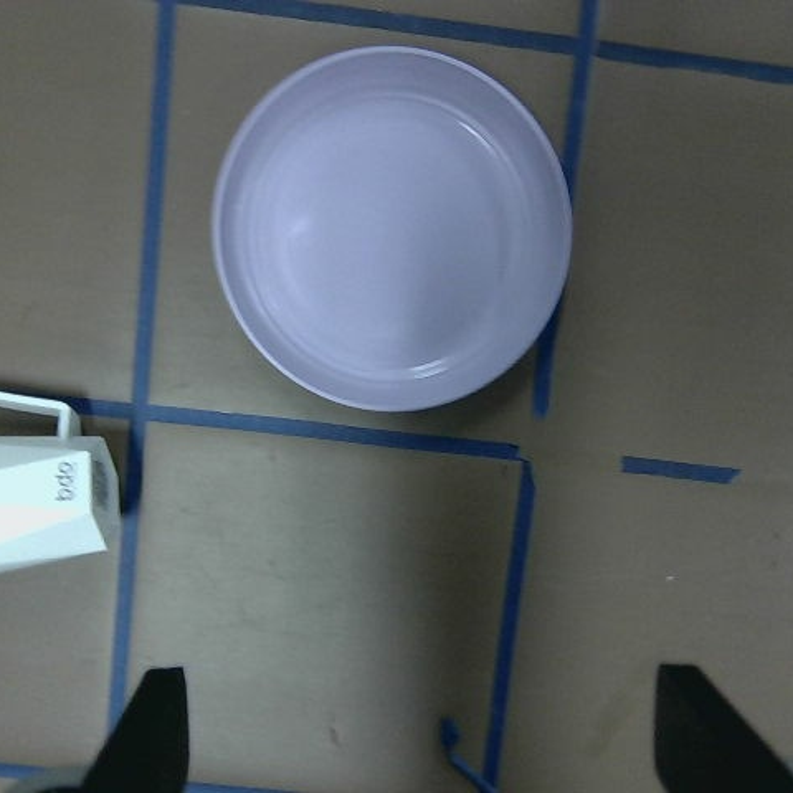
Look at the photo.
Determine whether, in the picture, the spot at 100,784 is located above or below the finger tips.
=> Below.
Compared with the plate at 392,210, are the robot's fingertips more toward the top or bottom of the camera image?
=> Bottom.
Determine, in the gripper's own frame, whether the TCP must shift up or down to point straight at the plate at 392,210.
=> Up.
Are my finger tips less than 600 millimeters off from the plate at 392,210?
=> Yes.
